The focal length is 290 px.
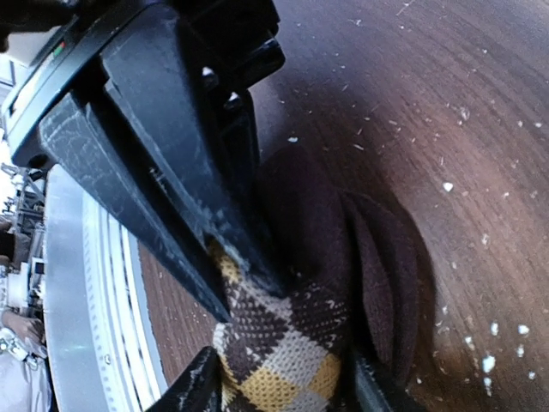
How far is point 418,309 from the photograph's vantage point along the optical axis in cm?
8.5

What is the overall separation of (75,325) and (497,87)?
0.461 m

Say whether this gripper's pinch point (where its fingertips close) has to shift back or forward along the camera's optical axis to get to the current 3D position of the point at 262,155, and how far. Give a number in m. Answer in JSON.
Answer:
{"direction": "forward", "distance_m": 0.051}

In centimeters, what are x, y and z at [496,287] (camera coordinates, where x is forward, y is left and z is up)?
(7.2, -6.8, -2.6)

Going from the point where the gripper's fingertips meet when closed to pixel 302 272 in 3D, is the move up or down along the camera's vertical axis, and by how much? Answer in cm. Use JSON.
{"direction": "up", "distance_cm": 3.7}

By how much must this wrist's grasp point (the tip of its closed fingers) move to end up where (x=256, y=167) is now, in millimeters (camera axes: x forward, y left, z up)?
(7, 9, 67)

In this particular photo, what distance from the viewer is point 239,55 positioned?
98 millimetres

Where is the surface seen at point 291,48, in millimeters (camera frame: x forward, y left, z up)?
(147, -7, 87)

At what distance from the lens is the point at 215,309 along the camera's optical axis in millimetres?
75

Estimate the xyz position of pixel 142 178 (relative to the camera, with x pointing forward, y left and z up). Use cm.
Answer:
(6.7, 3.4, 0.6)

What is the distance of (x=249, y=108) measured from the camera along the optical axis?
0.106 metres

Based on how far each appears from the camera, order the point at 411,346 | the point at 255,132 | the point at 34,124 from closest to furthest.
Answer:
the point at 34,124
the point at 411,346
the point at 255,132

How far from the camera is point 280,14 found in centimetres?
16.0

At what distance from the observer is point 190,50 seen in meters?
0.060

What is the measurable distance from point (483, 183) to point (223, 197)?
3.22 inches

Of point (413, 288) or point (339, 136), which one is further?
point (339, 136)

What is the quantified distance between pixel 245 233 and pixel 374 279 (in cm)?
3.9

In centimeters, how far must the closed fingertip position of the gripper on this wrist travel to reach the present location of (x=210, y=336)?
6.6

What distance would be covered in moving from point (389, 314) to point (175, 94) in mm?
79

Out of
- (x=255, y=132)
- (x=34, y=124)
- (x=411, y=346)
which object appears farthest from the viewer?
(x=255, y=132)

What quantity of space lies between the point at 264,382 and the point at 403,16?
5.95 inches

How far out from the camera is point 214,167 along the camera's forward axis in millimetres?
63

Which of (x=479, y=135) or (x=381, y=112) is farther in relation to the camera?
(x=381, y=112)

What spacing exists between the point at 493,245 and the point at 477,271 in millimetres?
10

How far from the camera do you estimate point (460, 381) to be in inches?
2.78

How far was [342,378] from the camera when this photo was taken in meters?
0.071
